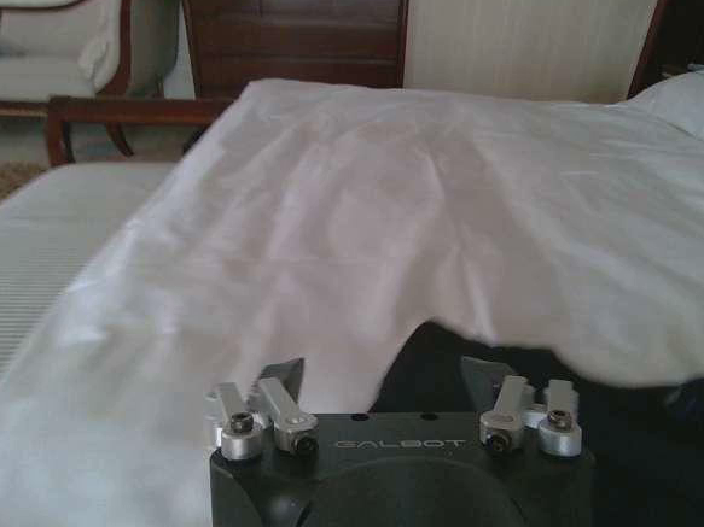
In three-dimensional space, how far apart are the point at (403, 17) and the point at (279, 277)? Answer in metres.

2.35

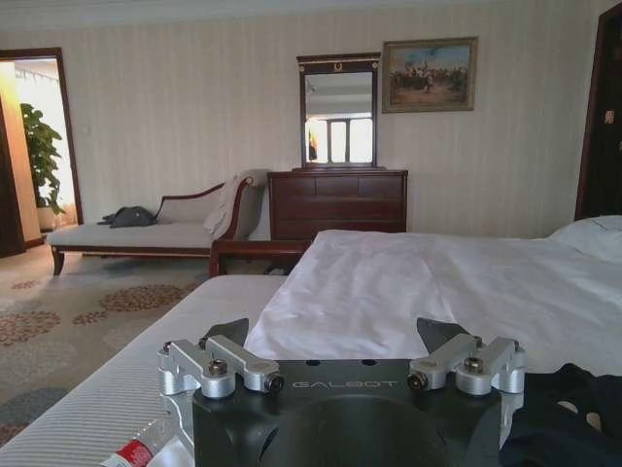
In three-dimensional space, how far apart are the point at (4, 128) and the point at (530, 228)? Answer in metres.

5.30

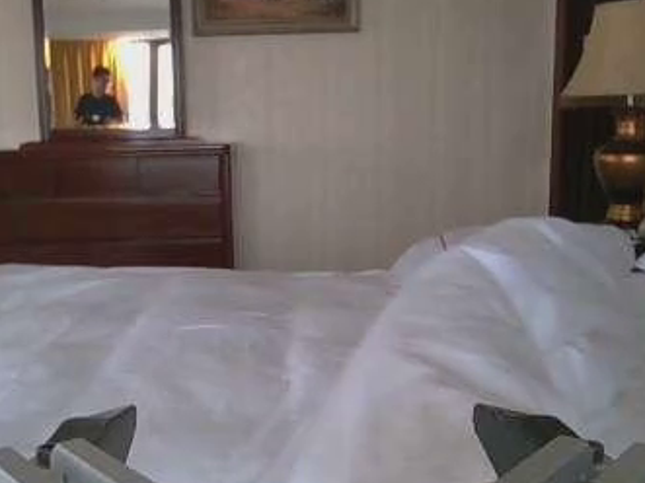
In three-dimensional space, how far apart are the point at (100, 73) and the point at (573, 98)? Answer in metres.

2.15

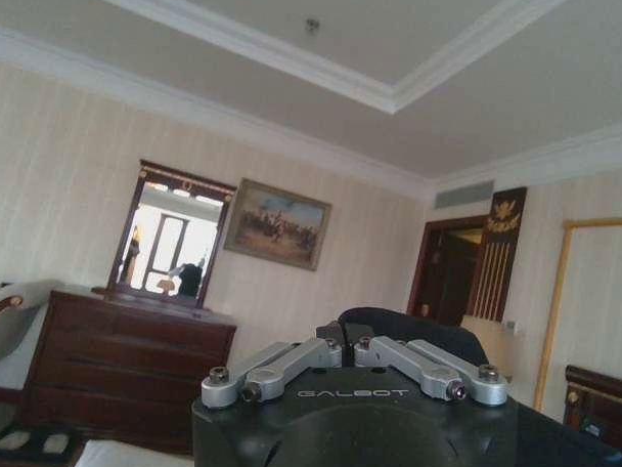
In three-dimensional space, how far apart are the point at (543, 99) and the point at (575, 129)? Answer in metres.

0.38

